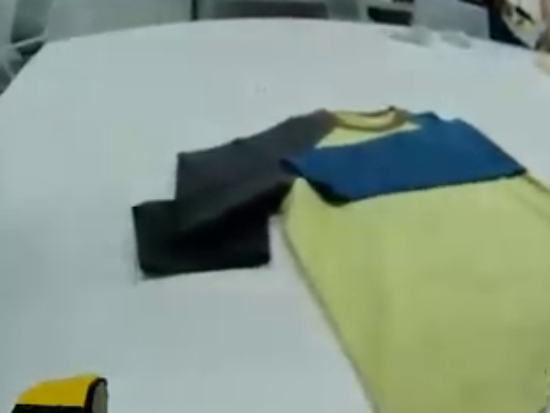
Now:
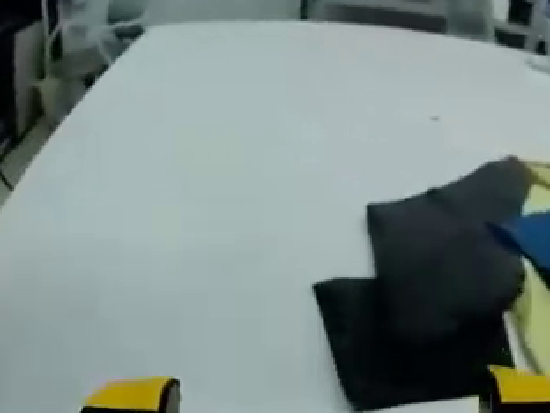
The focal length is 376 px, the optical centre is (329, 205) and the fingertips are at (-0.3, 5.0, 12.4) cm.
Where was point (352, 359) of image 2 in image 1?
[147, 247]
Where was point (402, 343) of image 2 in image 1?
[184, 236]
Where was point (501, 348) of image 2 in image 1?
[264, 240]
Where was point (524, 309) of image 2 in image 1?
[288, 213]
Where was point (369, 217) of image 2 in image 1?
[179, 162]
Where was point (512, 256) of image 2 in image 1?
[288, 177]
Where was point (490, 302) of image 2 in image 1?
[257, 209]
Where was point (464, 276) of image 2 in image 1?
[241, 192]
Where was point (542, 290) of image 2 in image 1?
[312, 199]
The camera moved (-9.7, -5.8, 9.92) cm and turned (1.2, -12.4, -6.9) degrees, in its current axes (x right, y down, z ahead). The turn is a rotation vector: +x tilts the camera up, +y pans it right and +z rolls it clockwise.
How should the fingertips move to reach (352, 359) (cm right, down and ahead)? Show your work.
In image 1: (147, 247)
Lens distortion: large, but it has little effect on this depth
With the camera's turn undone = (147, 247) rotated by (-1.2, 12.4, 6.9) degrees = (235, 236)
Parallax in y = 236 - 359 = -123 px
Pixels from centre = 236 - 205 = 31 px
Depth = (focal length * move down - pixels from centre * move ahead) / parallax = (376 * (-5.8) - 31 * 9.92) / (-123) = (-2180.8 - 307.52) / (-123) = -2488.32 / (-123) = 20.2 cm
Right of the camera: about 1.3 cm
Down from the camera: about 8.8 cm
Offset = (right, down, depth) - fingertips = (1.3, 8.8, 20.2) - (-0.3, 5.0, 12.4) = (1.6, 3.8, 7.8) cm
Is that point where the fingertips would close? no
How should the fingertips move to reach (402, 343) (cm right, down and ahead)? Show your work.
In image 1: (184, 236)
Lens distortion: too large to triangulate
Depth by eye: about 20.1 cm
Right of the camera: about 4.2 cm
Down from the camera: about 7.8 cm
Offset = (right, down, depth) - fingertips = (4.2, 7.8, 20.1) - (-0.3, 5.0, 12.4) = (4.5, 2.8, 7.7) cm
Is that point where the fingertips would close? no
